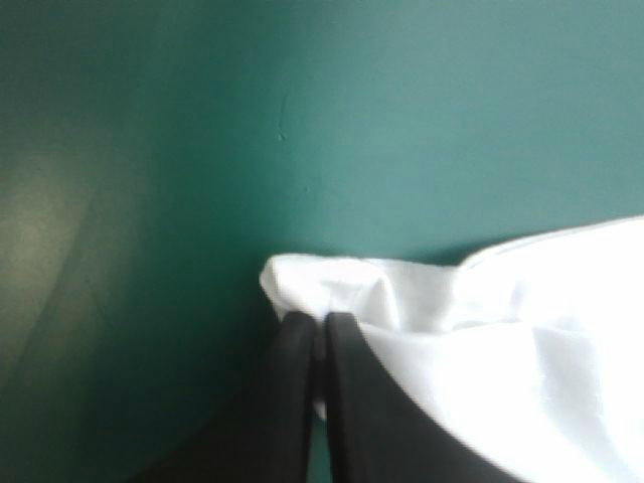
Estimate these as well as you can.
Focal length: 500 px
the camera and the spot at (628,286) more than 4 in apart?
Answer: yes
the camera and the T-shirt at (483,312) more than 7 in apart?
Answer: no
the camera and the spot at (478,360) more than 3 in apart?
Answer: yes
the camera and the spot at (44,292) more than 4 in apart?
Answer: yes
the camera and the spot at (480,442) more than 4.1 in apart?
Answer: yes
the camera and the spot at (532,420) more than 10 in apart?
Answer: no
